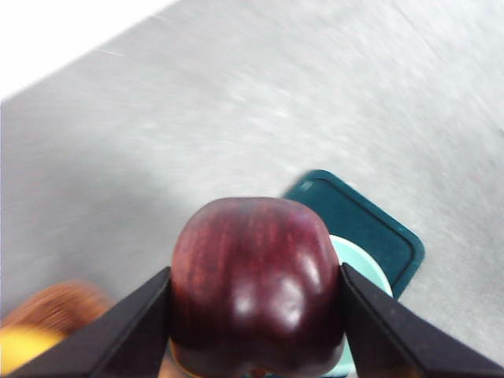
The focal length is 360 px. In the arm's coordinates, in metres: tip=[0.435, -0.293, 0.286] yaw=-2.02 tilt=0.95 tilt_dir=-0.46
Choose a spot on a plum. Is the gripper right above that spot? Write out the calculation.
Plum: pixel (256, 287)
Spot straight below the gripper: (260, 275)
Error right in the image ≈ -0.002 m
Error up in the image ≈ -0.012 m
Image right, in the arm's axes = (cos(yaw), sin(yaw)) = (cos(-2.02), sin(-2.02)) = (-0.434, -0.901)
Image up, in the arm's axes = (-sin(yaw), cos(yaw)) = (0.901, -0.434)
Move = error right · image right + error up · image up = -0.002 · (-0.434, -0.901) + (-0.012) · (0.901, -0.434) = (-0.010, 0.007) m
New position = tip + move = (0.435, -0.293) + (-0.010, 0.007) = (0.425, -0.286) m
Distance to move = √((-0.010)² + 0.007²) = 0.012 m
Lined up (within 0.02 m)? 0.012 < 0.02, so yes
